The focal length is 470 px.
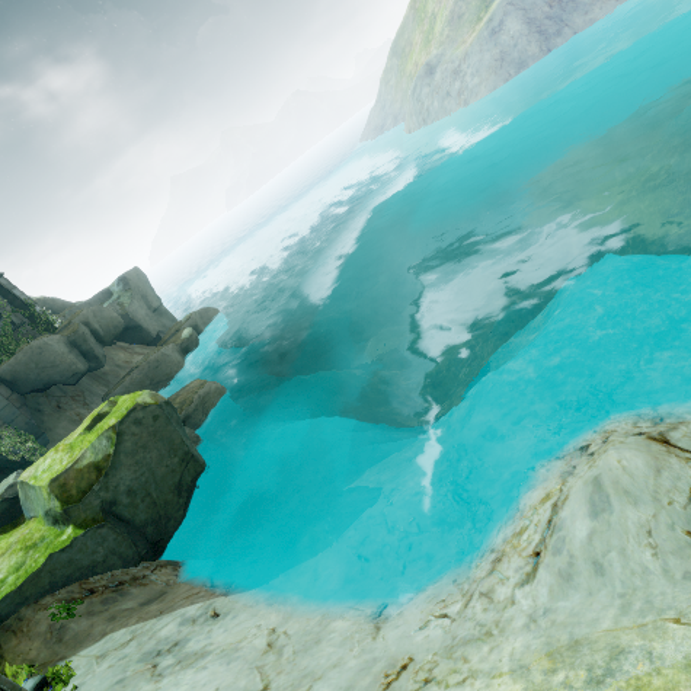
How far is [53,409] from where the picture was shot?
2135 cm

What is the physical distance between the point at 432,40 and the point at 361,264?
28.0 meters

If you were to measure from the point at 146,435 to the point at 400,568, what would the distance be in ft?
19.7

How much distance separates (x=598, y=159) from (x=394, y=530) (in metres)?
24.9

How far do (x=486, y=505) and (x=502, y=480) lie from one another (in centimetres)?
43

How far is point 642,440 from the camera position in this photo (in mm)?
4950

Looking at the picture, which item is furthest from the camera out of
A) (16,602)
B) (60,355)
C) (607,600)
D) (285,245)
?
(285,245)

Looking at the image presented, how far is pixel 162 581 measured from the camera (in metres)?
8.97

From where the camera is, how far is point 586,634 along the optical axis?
12.7ft

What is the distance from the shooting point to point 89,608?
8176 mm

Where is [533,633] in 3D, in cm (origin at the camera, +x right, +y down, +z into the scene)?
(164, 252, 422)

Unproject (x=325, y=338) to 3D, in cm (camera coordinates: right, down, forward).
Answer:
(-147, -56, 3311)

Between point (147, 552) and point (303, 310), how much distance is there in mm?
31182

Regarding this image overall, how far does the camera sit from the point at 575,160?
26.0 meters

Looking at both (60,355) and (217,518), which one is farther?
(60,355)

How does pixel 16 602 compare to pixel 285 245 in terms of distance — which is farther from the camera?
pixel 285 245

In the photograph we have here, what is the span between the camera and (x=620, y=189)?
2318 centimetres

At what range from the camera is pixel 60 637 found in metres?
7.73

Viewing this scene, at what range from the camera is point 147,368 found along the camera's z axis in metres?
22.0

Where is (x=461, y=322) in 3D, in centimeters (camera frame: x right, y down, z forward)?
(585, -121, 2353)

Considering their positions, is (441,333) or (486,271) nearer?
(441,333)

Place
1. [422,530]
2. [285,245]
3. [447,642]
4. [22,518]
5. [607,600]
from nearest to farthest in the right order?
1. [607,600]
2. [447,642]
3. [422,530]
4. [22,518]
5. [285,245]

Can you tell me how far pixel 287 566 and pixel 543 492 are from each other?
457 cm
